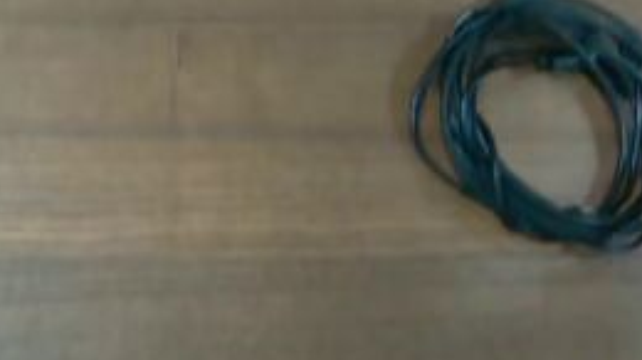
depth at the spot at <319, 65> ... 36.9cm.
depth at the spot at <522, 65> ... 40.2cm.
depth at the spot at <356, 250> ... 35.0cm.
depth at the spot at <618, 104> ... 40.3cm.
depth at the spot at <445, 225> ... 36.6cm.
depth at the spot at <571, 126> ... 40.2cm.
